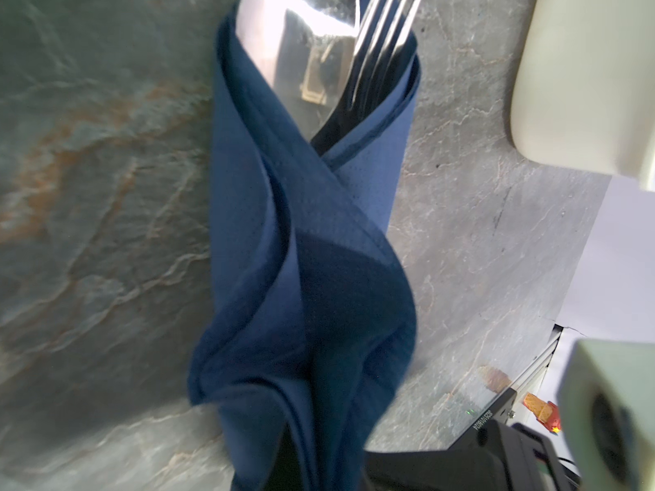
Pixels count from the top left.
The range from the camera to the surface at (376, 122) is 9 cm.
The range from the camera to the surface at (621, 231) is 45 cm.
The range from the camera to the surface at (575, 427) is 8 cm.
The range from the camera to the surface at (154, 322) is 8 cm.
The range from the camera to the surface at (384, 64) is 10 cm.
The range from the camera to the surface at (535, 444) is 13 cm.
